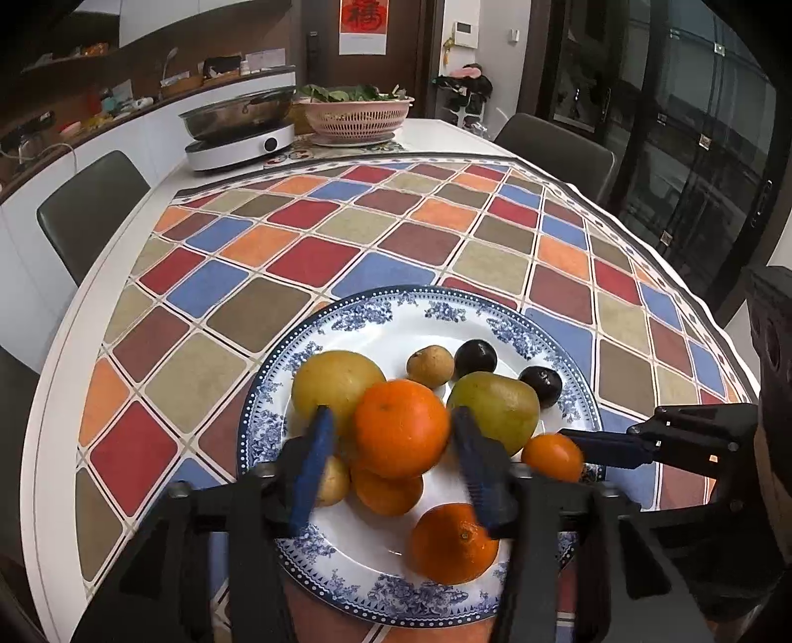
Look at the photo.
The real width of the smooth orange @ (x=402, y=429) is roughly 35 mm.
